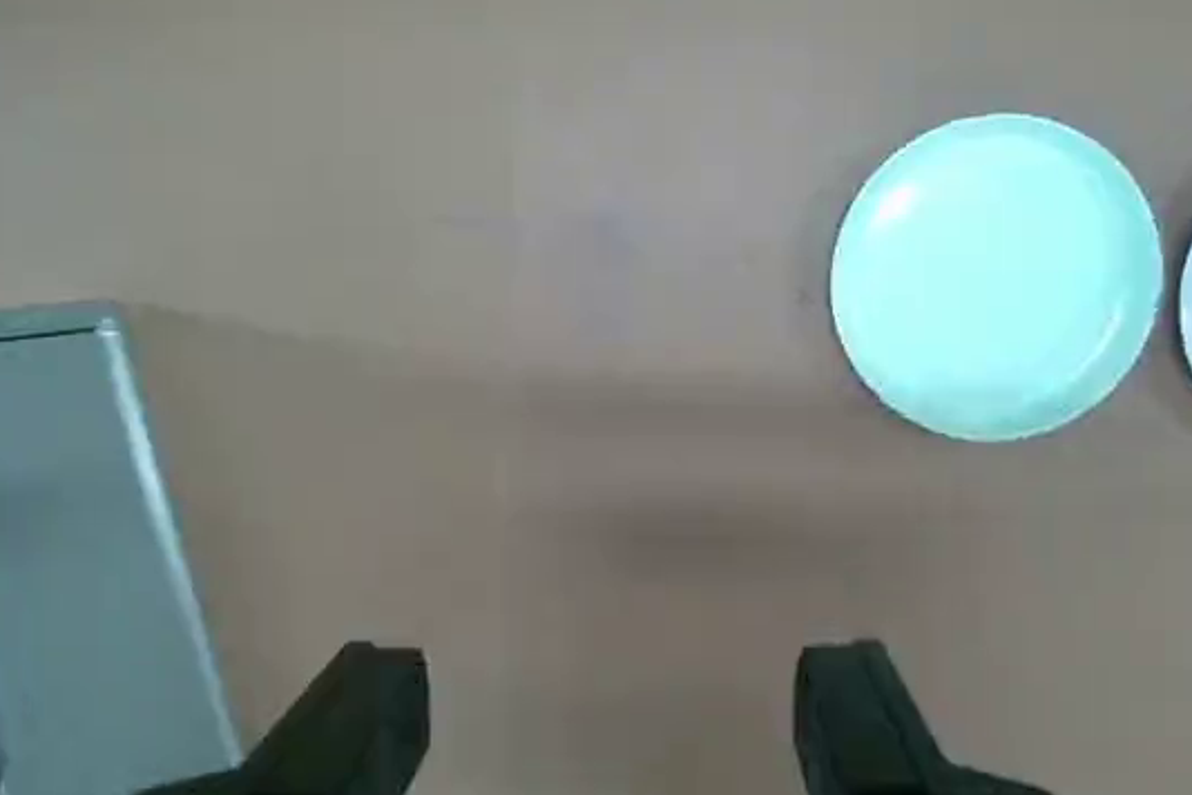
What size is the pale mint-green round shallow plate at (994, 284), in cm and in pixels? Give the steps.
Physical size ≈ 18.7 cm
Edge pixels: (922, 426), (1071, 128)
Apparent size = √((1071 − 922)² + (426 − 128)²) = 333 px
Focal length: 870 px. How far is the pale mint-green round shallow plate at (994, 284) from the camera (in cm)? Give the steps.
Distance from the camera = focal length × physical size ÷ apparent size = 870 × 18.7 ÷ 333 = 48.9 cm
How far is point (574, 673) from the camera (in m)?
0.56
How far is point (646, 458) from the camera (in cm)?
53.4
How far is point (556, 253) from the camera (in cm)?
52.1
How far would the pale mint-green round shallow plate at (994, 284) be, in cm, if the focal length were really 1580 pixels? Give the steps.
Distance from the camera = focal length × physical size ÷ apparent size = 1580 × 18.7 ÷ 333 = 88.7 cm
